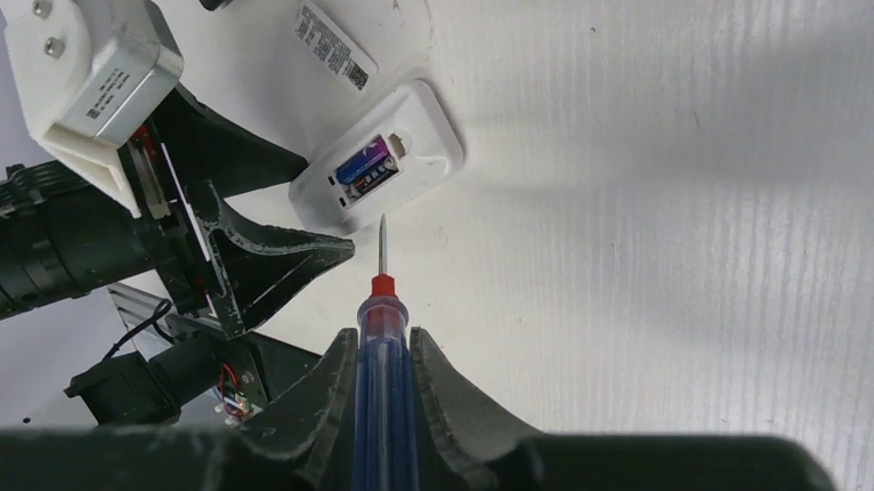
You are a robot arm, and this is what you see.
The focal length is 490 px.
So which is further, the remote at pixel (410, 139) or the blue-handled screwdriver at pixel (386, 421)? the remote
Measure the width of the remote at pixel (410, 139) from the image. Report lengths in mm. 51 mm
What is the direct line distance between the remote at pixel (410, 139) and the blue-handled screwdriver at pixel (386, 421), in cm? 16.2 cm
